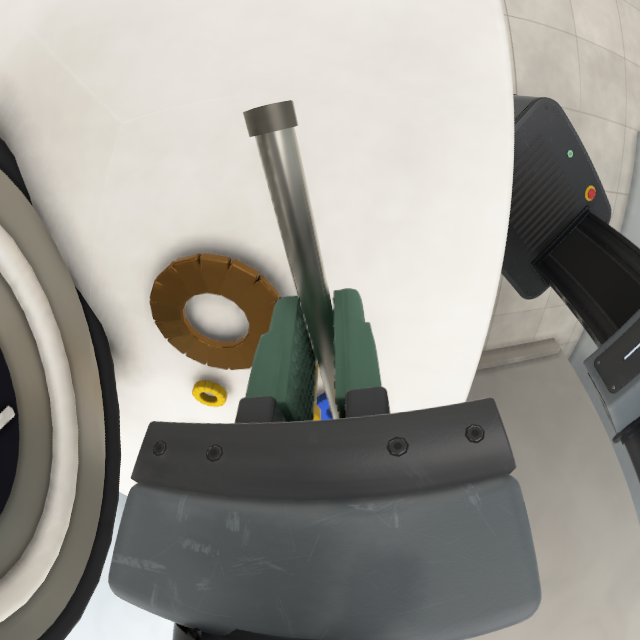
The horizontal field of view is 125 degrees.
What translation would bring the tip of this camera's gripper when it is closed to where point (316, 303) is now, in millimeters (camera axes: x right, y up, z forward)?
(-3, 9, -24)

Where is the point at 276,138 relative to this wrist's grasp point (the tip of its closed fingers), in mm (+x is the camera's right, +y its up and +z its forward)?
(-14, 53, -62)

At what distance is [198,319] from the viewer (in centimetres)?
22.3

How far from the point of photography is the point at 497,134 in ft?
0.409

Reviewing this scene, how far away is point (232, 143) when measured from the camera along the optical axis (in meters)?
0.138

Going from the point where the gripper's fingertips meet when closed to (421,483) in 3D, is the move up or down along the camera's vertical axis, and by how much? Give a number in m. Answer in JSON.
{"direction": "down", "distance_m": 0.030}

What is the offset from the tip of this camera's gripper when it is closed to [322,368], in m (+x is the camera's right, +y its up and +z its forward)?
(-0.001, -0.020, 0.002)

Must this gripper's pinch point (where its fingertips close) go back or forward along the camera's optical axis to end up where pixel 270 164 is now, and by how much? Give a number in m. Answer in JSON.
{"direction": "back", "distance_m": 0.056}

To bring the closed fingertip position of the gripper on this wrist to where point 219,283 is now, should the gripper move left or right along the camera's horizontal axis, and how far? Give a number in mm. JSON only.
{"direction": "left", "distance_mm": 68}

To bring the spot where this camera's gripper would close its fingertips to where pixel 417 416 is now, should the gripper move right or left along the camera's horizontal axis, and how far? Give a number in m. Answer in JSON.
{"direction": "right", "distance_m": 0.021}

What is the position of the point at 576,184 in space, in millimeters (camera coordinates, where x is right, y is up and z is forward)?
(705, 372, 524)

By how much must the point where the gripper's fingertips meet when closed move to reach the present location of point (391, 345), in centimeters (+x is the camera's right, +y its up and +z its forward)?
(5.7, -1.8, 10.6)

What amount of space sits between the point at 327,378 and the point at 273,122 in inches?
4.27

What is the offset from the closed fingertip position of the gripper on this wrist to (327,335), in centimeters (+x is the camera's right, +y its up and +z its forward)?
(0.1, -0.4, -1.3)

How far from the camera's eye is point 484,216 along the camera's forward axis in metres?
0.160

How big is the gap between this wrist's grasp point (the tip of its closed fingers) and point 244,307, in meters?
0.087

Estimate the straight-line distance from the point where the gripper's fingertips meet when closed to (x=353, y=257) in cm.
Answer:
7.2

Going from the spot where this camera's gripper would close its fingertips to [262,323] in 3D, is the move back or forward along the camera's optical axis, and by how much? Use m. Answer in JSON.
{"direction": "forward", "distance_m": 0.077}
